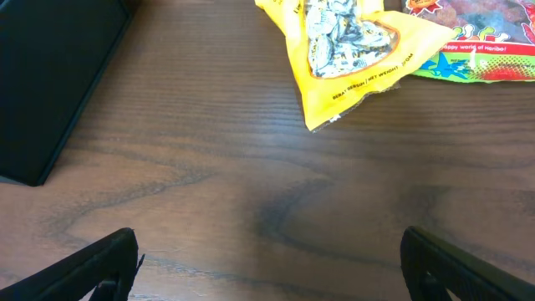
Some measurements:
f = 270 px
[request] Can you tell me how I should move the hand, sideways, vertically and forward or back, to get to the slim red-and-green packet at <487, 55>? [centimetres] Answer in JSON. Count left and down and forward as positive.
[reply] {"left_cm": -16.5, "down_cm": -5.2, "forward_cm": 14.0}
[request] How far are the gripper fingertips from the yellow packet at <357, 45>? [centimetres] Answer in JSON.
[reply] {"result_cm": 15.5}
